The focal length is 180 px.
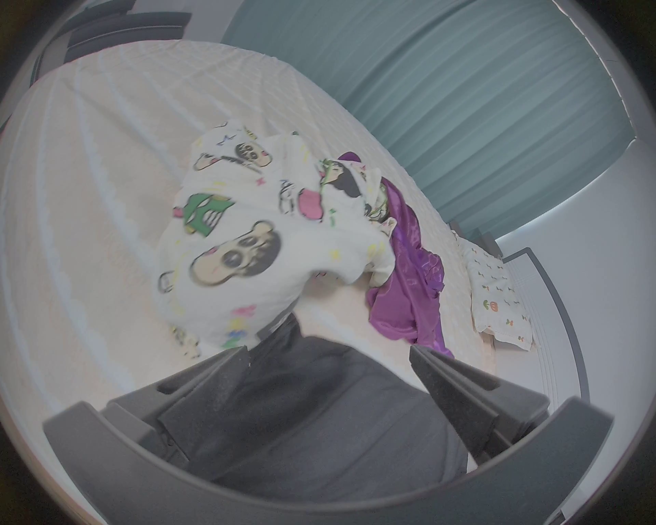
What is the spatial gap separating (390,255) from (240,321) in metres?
0.14

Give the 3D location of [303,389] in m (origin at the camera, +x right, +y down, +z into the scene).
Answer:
(-0.020, 0.110, 0.133)

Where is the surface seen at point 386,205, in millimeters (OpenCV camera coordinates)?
(86, -82, 243)

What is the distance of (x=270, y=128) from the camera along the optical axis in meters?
0.28

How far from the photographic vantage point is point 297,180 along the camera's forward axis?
144 millimetres

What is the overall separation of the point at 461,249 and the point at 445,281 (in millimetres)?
586

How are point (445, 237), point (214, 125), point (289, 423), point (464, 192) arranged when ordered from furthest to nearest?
point (464, 192) → point (445, 237) → point (214, 125) → point (289, 423)

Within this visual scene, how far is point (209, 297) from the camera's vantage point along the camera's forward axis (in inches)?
3.10

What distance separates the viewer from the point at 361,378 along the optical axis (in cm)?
17.4

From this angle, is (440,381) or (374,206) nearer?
(440,381)

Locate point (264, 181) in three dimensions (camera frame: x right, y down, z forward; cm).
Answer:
(-5.3, -6.8, 13.7)

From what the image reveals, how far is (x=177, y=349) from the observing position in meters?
0.10

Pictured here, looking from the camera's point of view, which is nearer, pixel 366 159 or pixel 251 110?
pixel 251 110

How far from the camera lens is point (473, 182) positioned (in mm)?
1057

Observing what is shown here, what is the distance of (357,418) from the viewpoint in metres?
0.15

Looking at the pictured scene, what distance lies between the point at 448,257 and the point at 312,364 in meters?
0.73

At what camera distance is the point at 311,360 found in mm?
151

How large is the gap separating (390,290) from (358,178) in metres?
0.14

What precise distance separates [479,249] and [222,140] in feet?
4.33

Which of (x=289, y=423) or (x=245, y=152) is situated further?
(x=245, y=152)

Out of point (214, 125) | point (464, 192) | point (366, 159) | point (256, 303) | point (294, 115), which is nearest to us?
point (256, 303)

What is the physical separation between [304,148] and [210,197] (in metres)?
0.10

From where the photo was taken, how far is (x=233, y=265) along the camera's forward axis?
8.3cm
